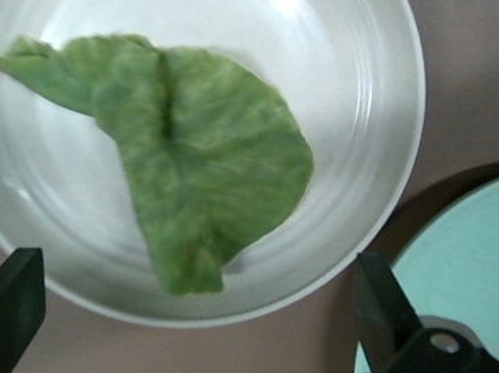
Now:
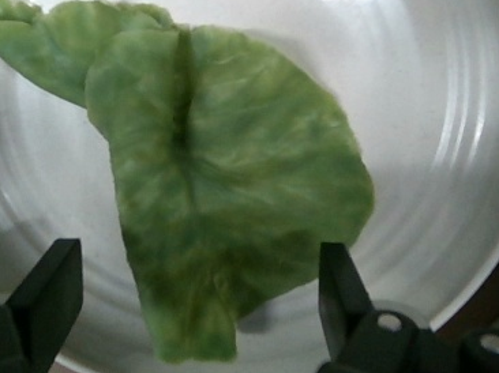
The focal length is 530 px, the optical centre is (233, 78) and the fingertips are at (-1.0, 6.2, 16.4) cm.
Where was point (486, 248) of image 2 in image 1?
[393, 185]
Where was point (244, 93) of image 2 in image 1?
[210, 92]
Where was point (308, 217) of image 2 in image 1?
[266, 178]
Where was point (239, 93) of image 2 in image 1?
[206, 93]
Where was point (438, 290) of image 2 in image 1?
[364, 221]
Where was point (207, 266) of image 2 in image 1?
[195, 223]
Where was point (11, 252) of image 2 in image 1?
[44, 232]
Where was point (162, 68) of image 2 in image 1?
[149, 80]
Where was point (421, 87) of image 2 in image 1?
[339, 76]
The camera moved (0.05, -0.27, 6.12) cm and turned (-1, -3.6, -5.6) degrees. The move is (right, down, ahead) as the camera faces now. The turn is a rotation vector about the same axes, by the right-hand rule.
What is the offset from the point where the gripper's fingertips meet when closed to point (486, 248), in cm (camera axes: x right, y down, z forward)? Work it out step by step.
Match in image 1: (393, 185)
Lens distortion: small
With the camera's turn undone = (393, 185) rotated by (1, 3.6, 5.6) degrees = (418, 195)
Parallax in x = 418 - 486 = -68 px
Pixels from centre = 418 - 233 = 185 px
Depth = (focal length * move right - pixels from centre * move ahead) / parallax = (530 * 0.05 - 185 * 6.12) / (-68) = (26.5 - 1132.2) / (-68) = -1105.7 / (-68) = 16.3 cm
Right of the camera = (x - centre x) * depth / focal length = (486 - 233) * 16.3 / 530 = 7.8 cm
Down from the camera = (y - centre y) * depth / focal length = (248 - 78) * 16.3 / 530 = 5.2 cm
Offset = (right, down, depth) - fingertips = (7.8, 5.2, 16.3) - (-1.0, 6.2, 16.4) = (8.8, -1.0, -0.1) cm
Between the fingers? no
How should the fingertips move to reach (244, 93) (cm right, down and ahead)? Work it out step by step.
Match in image 1: (210, 92)
Lens distortion: small
With the camera's turn undone = (210, 92) rotated by (1, 3.6, 5.6) degrees = (242, 82)
Parallax in y = 82 - 93 = -11 px
Pixels from centre = 82 - 78 = 4 px
Depth = (focal length * move down - pixels from centre * move ahead) / parallax = (530 * (-0.27) - 4 * 6.12) / (-11) = (-143.1 - 24.48) / (-11) = -167.58 / (-11) = 15.2 cm
Right of the camera = (x - centre x) * depth / focal length = (244 - 233) * 15.2 / 530 = 0.3 cm
Down from the camera = (y - centre y) * depth / focal length = (93 - 78) * 15.2 / 530 = 0.4 cm
Offset = (right, down, depth) - fingertips = (0.3, 0.4, 15.2) - (-1.0, 6.2, 16.4) = (1.3, -5.8, -1.2) cm
Between the fingers? no
